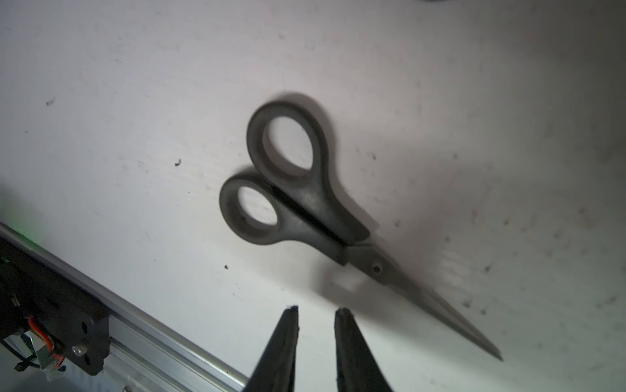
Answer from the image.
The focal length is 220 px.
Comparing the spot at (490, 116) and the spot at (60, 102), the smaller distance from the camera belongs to the spot at (490, 116).
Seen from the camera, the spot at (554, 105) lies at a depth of 6.6 centimeters.
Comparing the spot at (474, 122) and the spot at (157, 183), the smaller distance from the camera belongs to the spot at (474, 122).
